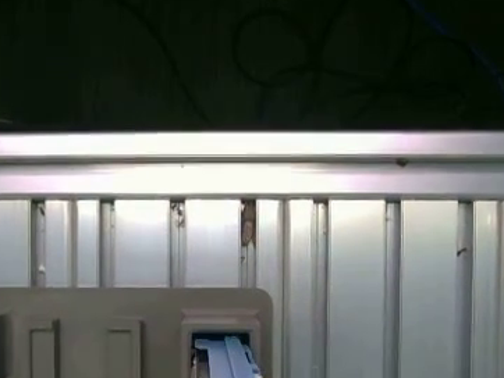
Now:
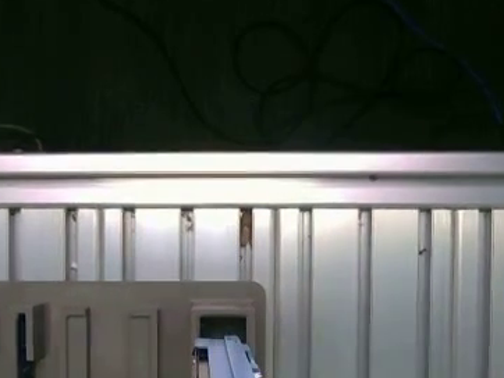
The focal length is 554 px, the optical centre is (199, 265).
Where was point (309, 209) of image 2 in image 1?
[325, 200]
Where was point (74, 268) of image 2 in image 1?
[42, 272]
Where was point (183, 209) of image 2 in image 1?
[172, 200]
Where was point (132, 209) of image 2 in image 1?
[112, 200]
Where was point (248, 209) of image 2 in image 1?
[251, 200]
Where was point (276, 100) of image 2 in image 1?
[278, 92]
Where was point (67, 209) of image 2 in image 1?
[33, 200]
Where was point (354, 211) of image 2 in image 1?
[379, 203]
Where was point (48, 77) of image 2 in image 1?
[37, 68]
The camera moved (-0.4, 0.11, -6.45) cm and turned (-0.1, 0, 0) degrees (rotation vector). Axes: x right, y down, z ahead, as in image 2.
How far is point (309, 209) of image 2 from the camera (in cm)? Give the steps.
Same point in image 1: (325, 200)
Lens distortion: small
Without the rotation = (325, 200) rotated by (0.1, 0, 0) degrees = (325, 199)
Shift in x = 325 - 309 = 16 px
Pixels from centre = 325 - 199 = 126 px
Depth = (focal length · move right - pixels from centre · move ahead) / shift = (554 · (-0.4) - 126 · (-6.45)) / 16 = (-221.6 - (-812.7)) / 16 = 591.1 / 16 = 36.9 cm
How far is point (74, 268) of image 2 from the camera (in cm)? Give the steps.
Same point in image 1: (42, 272)
Lens distortion: small
Without the rotation = (42, 272) rotated by (0.1, 0, 0) degrees = (42, 271)
Shift in x = 42 - 74 = -32 px
Pixels from centre = 42 - 199 = -157 px
Depth = (focal length · move right - pixels from centre · move ahead) / shift = (554 · (-0.4) - (-157) · (-6.45)) / (-32) = (-221.6 - 1012.65) / (-32) = -1234.25 / (-32) = 38.6 cm
